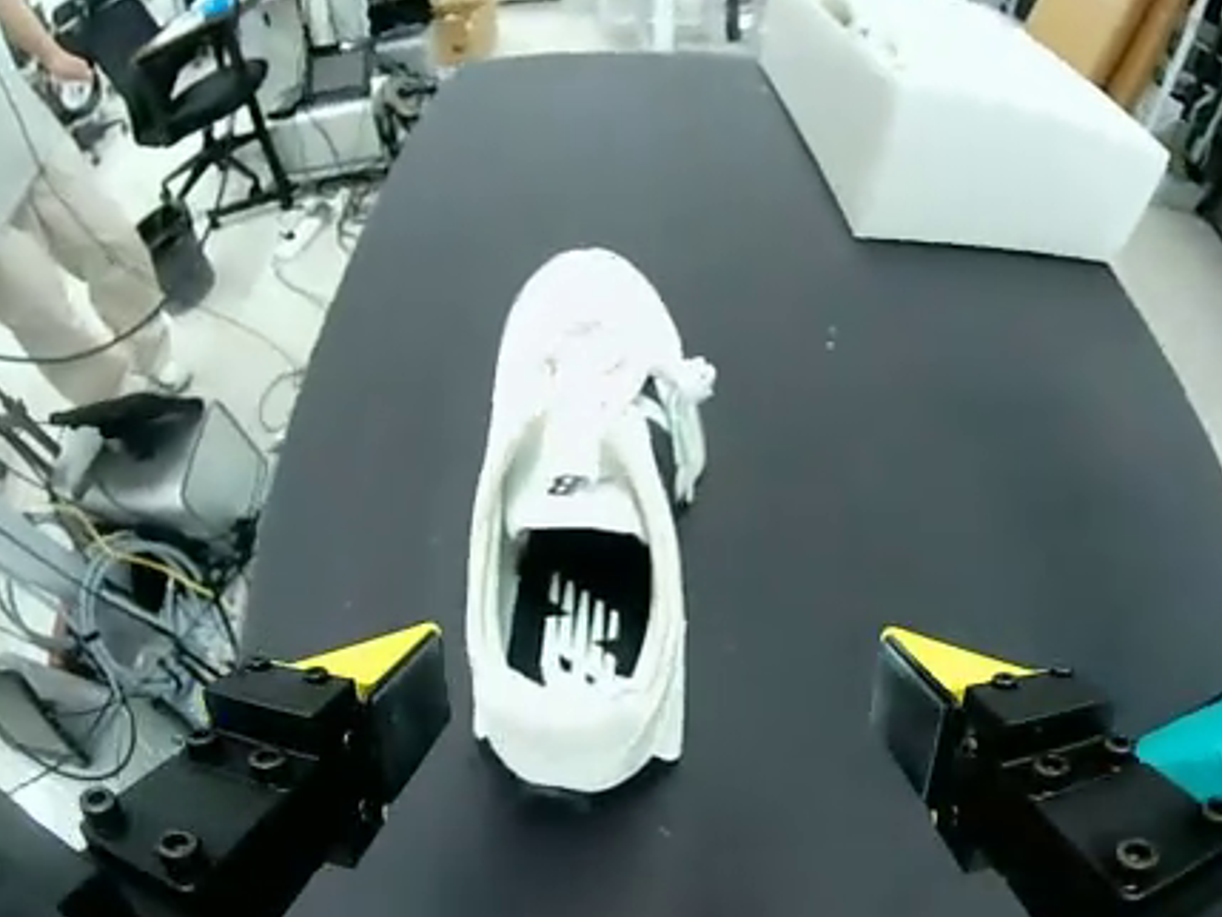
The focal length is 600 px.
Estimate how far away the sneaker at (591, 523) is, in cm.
21.3
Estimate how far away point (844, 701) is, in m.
0.259
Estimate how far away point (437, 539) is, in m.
0.296
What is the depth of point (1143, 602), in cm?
28.4
